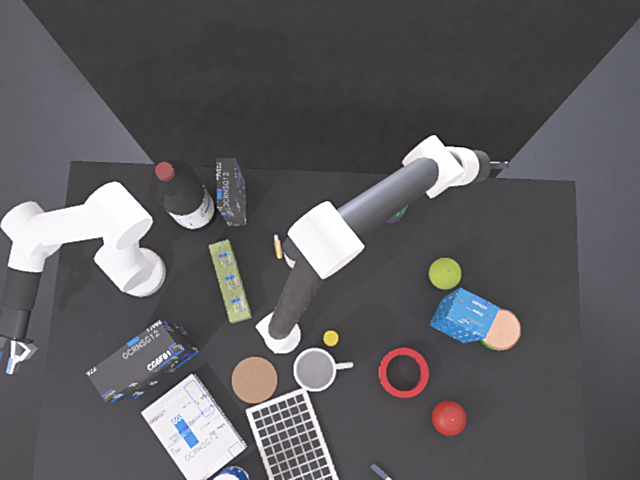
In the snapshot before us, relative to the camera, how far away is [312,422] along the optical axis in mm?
1341

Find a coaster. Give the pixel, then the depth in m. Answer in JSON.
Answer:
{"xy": [254, 380], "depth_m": 1.370}

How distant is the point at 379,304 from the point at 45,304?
4.510 ft

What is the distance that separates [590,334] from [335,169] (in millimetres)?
1034

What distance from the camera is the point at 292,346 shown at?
1353mm

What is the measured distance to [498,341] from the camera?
1354mm

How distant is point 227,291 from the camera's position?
136.9cm

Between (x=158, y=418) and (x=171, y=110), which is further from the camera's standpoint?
(x=171, y=110)

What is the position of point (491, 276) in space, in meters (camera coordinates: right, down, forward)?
(0.369, 0.079, 1.416)

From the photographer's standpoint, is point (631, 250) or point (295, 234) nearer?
point (295, 234)

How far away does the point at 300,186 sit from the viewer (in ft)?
4.776

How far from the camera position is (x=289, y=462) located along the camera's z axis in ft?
4.349

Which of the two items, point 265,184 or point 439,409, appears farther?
point 265,184

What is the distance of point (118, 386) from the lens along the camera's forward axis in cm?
117.2

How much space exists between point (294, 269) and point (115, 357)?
530 mm

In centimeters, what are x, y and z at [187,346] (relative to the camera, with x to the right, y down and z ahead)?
(-25.8, 20.8, 128.2)

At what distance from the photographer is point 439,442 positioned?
4.426 ft

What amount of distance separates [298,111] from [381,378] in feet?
2.421
